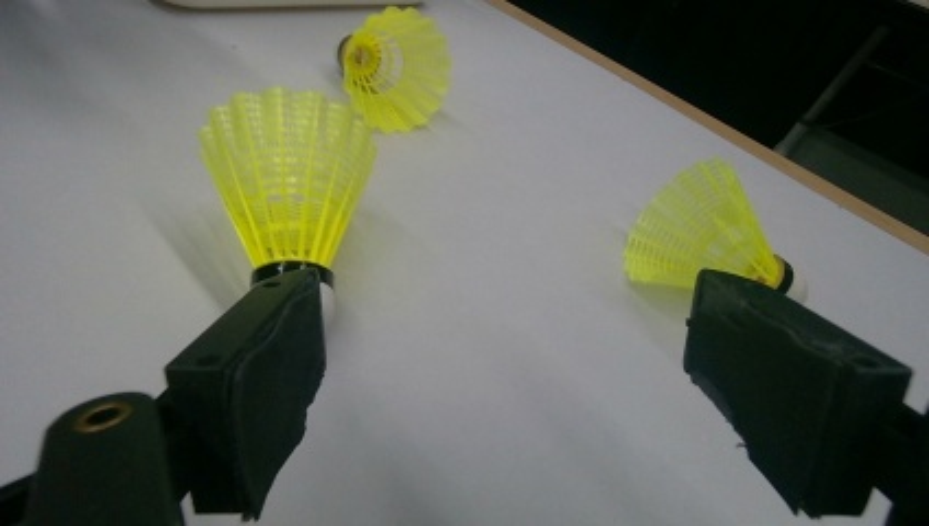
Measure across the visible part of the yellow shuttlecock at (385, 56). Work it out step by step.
True size ~ 6.1 cm
Endpoints: (359, 27), (434, 110)
Size in pixels = sqrt((434 - 359)**2 + (110 - 27)**2) = 112 px
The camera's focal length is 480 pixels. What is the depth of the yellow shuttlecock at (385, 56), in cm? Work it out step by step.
Distance from the camera = focal length * true size / size in pixels = 480 * 6.1 / 112 = 26.1 cm
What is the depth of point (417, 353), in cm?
17.2
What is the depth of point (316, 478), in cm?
13.4
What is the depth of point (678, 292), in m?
0.233
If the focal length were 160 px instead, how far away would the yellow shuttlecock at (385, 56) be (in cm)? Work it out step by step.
Distance from the camera = focal length * true size / size in pixels = 160 * 6.1 / 112 = 8.7 cm
